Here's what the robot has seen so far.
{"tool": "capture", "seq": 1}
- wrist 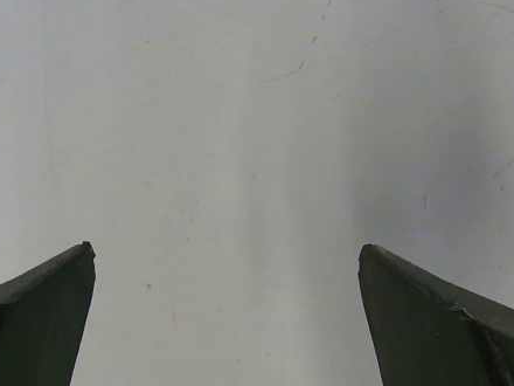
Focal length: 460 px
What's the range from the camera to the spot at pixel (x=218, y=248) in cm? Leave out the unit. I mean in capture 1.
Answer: 34.6
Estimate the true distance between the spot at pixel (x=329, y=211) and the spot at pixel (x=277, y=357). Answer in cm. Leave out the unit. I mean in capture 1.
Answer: 10.6
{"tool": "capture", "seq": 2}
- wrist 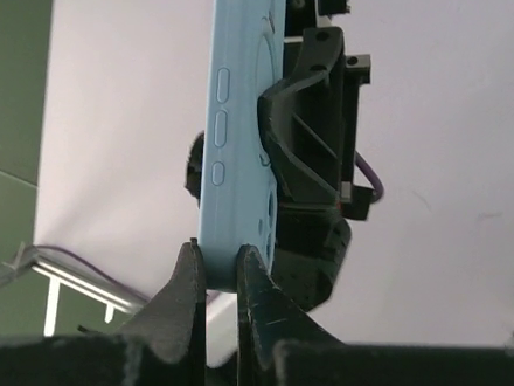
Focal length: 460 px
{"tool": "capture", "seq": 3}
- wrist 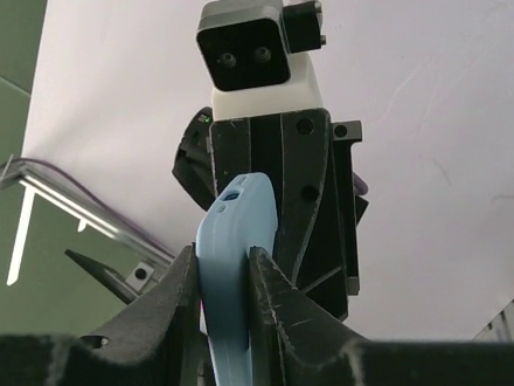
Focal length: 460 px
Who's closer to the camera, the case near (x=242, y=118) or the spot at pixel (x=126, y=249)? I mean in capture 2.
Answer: case near (x=242, y=118)
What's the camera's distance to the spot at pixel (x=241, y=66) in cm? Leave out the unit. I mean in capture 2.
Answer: 15.0
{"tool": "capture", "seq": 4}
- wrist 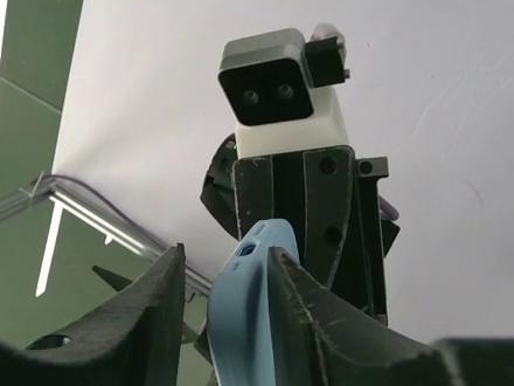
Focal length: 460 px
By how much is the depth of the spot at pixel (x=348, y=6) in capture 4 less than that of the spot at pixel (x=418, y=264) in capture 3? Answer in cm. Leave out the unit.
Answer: 12.8
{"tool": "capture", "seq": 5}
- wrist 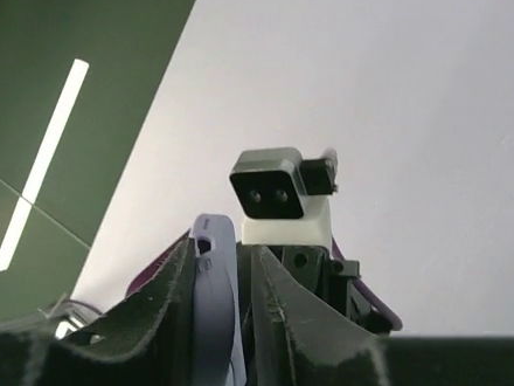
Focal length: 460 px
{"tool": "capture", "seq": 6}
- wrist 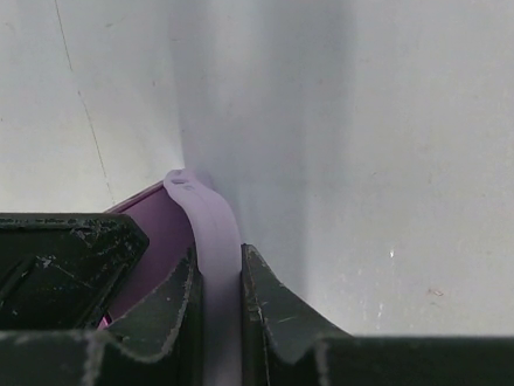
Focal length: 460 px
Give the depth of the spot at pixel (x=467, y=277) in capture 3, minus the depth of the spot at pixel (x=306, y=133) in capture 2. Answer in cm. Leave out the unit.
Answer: 53.4
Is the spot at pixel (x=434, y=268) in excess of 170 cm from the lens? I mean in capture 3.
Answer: no
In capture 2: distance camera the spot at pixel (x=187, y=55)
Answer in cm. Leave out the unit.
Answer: 75.4
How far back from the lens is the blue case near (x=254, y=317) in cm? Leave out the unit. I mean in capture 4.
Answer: 14.1
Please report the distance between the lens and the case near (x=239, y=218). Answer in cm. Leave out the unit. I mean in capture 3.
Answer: 14.5
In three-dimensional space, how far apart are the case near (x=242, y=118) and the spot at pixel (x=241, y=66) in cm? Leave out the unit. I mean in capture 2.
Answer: 1.8
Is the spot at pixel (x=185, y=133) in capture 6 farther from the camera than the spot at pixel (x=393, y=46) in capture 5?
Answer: no
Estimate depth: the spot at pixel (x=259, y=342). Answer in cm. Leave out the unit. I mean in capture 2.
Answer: 7.2
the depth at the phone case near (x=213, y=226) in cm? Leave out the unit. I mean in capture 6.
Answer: 12.5
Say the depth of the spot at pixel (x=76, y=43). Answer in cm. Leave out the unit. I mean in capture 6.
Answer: 19.0
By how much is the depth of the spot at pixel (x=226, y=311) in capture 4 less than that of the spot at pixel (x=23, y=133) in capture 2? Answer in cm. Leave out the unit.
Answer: 99.3
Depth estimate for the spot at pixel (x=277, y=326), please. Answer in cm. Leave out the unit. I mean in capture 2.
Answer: 8.3
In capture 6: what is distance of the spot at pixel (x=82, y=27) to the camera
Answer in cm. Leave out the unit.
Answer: 18.7
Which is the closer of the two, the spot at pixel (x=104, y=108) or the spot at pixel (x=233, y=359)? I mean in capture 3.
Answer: spot at pixel (x=233, y=359)
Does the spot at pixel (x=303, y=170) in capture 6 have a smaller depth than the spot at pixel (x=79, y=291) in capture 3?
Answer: yes
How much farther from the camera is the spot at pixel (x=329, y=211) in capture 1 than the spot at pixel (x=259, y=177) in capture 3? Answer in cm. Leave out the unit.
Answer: 12.0
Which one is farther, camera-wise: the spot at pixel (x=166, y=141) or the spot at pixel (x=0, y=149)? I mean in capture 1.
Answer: spot at pixel (x=0, y=149)
